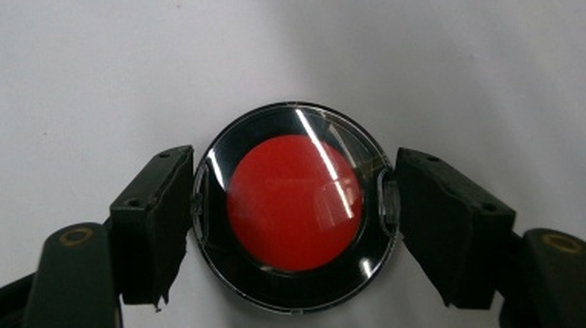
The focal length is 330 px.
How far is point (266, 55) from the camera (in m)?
0.117
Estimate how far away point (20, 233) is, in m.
0.107
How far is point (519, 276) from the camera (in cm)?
5.9
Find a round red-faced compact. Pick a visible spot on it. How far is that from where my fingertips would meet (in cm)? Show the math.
Where the fingertips would meet: at (286, 163), depth ≈ 11.2 cm
Round red-faced compact: at (295, 233), depth ≈ 8.3 cm
Forward = object depth - fingertip depth = 8.3 - 11.2 = -2.9 cm
Right of the fingertips ≈ 0.0 cm
Down from the fingertips ≈ 1.6 cm
Straight-line distance = √(forward² + right² + down²) = √((-2.9)² + 0.0² + 1.6²) = 3.3 cm
